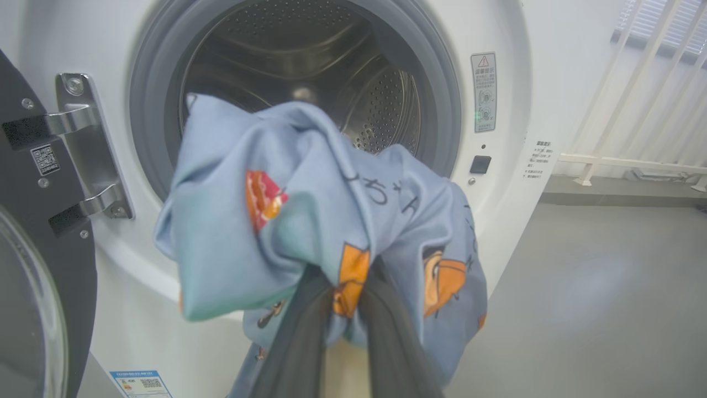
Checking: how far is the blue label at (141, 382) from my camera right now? Roughly 14.8 inches.
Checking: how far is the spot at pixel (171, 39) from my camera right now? Roughly 8.1 inches.
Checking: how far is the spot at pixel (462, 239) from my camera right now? Roughly 4.3 inches.
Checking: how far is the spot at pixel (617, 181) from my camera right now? Roughly 57.3 inches.
